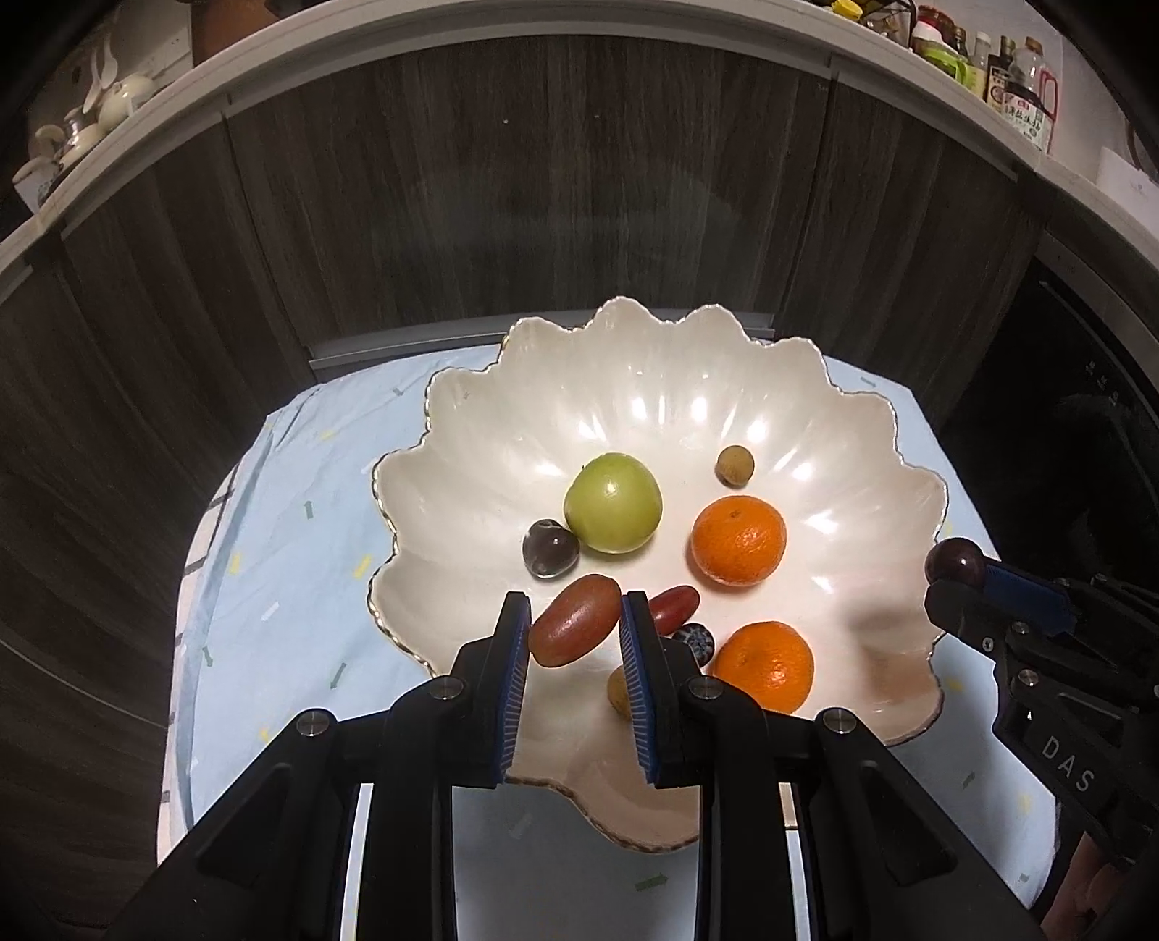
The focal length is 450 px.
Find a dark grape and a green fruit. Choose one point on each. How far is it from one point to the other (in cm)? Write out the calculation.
Dark grape: pixel (550, 547), depth ≈ 20.9 cm
Green fruit: pixel (613, 502), depth ≈ 20.2 cm
Difference in the image plane ≈ 3.6 cm
Depth difference = 20.9 - 20.2 = 0.7 cm
Total distance = √(difference in the image plane² + depth difference²) = √(3.6² + 0.7²) = 3.7 cm
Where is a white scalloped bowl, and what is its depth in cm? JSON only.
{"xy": [724, 391], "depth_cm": 27.0}
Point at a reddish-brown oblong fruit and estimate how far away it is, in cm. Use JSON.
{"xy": [573, 628], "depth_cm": 11.2}
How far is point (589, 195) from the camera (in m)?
0.361
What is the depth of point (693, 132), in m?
0.305
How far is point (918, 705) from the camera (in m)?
0.125
